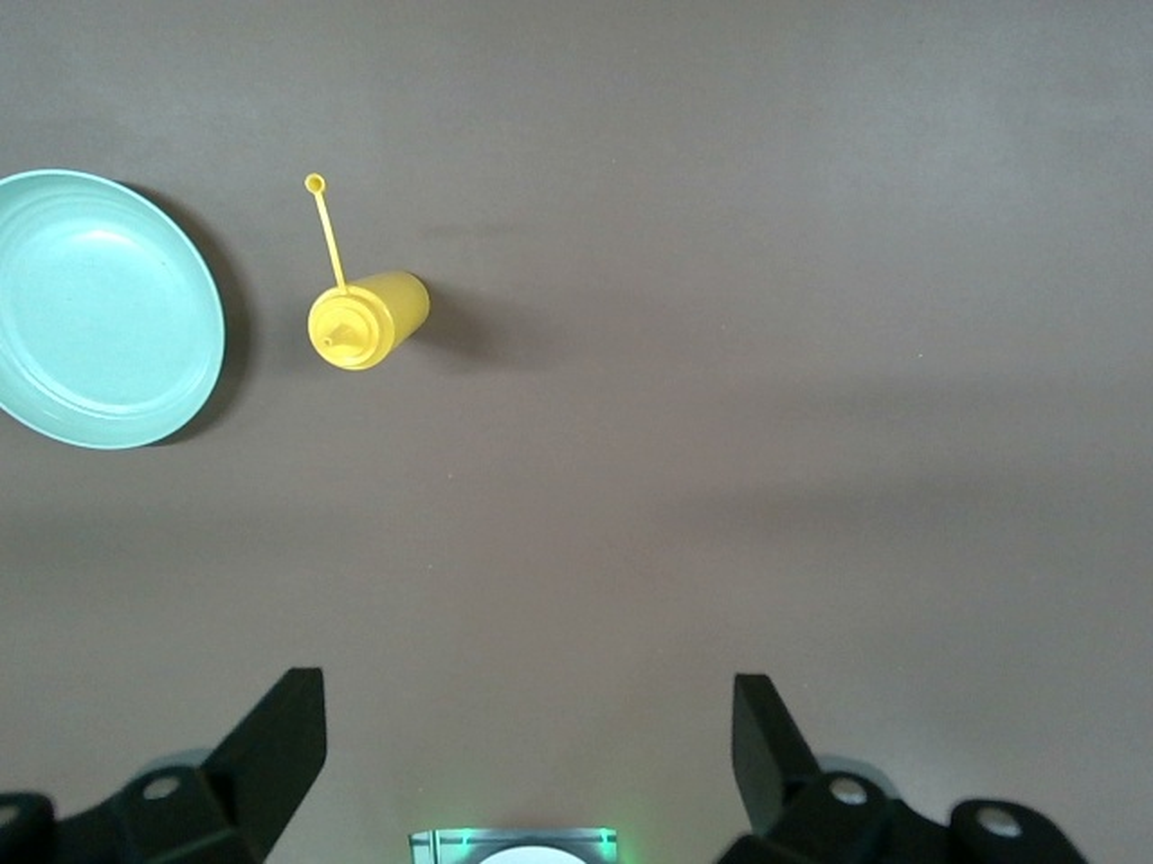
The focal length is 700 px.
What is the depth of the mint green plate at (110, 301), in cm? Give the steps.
Physical size: about 19.2 cm
Edges: (112, 182), (112, 447)
Size in pixels = 447 - 182 = 265 px
Depth = focal length * physical size / size in pixels = 700 * 19.2 / 265 = 50.7 cm
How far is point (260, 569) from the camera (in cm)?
58.1
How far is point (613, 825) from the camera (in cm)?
65.8
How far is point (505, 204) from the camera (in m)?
0.501
